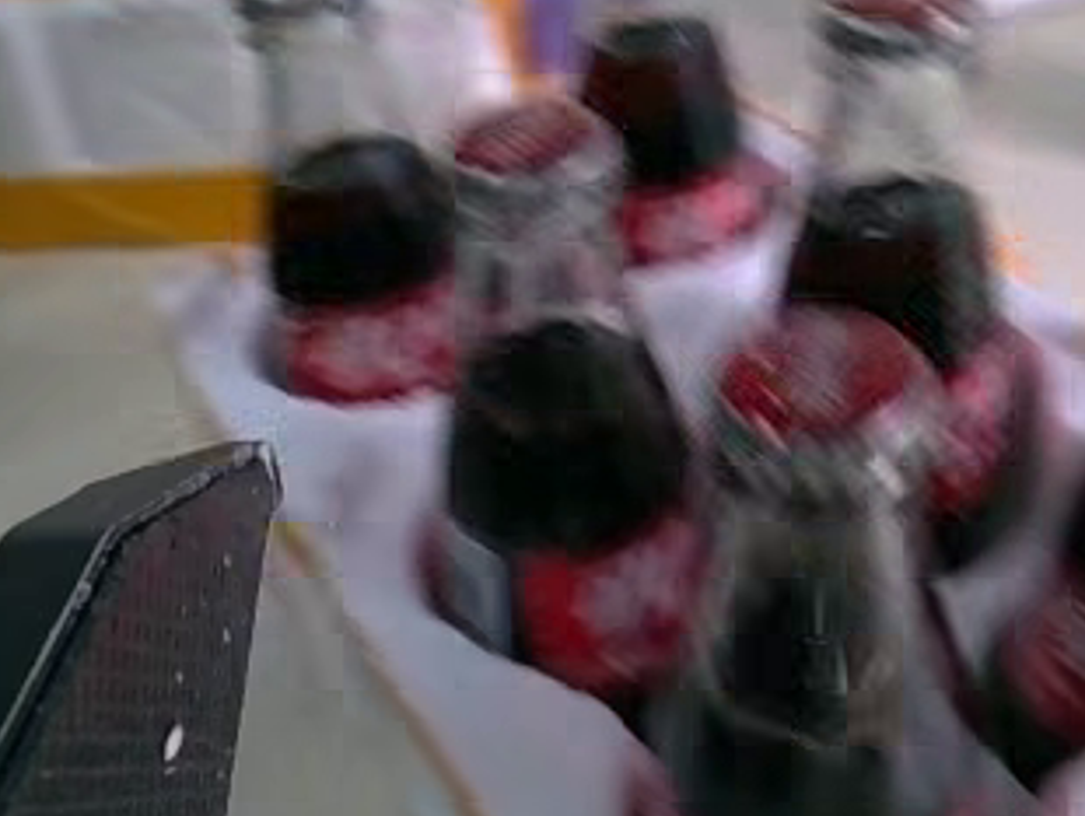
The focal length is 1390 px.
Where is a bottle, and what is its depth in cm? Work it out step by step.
Location: (890, 243)
Edge pixels: (785, 294), (991, 254)
Size in the image = sqrt((991 - 785)**2 + (294 - 254)**2) = 210 px
Actual size ~ 4.0 cm
Distance = focal length * actual size / size in the image = 1390 * 4.0 / 210 = 26.5 cm
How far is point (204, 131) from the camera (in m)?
0.501
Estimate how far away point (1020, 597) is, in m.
0.242
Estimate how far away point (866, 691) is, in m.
0.170
